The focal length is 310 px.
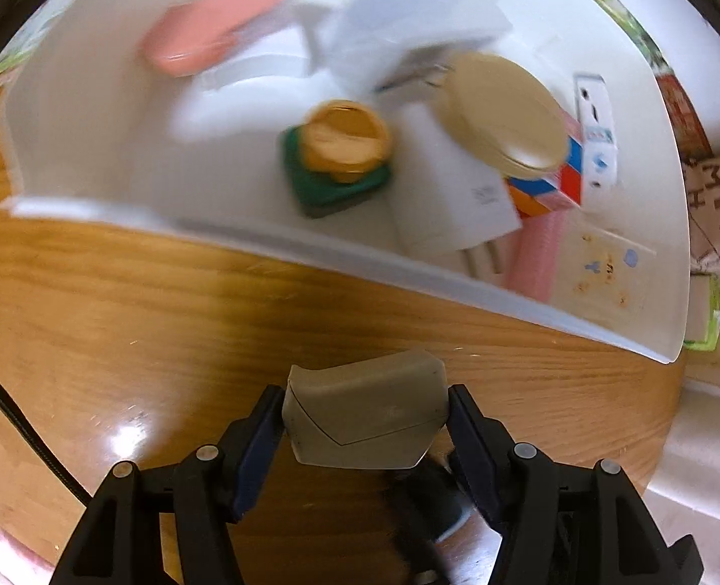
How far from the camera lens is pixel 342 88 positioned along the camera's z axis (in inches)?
5.63

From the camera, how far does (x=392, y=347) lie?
0.158 meters

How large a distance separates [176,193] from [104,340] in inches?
3.34

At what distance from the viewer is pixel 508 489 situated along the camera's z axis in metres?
0.058

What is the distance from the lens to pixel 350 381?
0.329 feet

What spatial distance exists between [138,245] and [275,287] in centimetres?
7.6

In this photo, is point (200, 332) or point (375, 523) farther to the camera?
point (375, 523)

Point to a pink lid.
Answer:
[201, 34]

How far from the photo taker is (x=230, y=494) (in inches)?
2.28

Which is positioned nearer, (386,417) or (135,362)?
(386,417)

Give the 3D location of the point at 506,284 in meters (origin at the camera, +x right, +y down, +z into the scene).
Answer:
(0.090, -0.006, 0.176)

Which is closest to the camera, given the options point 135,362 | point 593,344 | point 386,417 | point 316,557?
point 386,417

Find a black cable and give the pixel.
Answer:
[24,427]

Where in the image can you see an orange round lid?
[347,135]

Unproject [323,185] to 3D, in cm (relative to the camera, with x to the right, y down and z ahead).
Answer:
(-1.6, -4.8, 13.3)

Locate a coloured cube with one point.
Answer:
(554, 185)

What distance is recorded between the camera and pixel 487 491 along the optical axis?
0.208 ft

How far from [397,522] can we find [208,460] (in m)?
0.159

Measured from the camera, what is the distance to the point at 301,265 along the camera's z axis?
5.74 inches

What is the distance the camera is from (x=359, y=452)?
0.104 metres

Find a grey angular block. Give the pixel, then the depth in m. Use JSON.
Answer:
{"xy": [367, 417], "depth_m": 0.101}

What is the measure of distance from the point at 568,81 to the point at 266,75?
0.853 feet

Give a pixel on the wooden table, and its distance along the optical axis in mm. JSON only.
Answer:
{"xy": [160, 301], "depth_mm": 129}
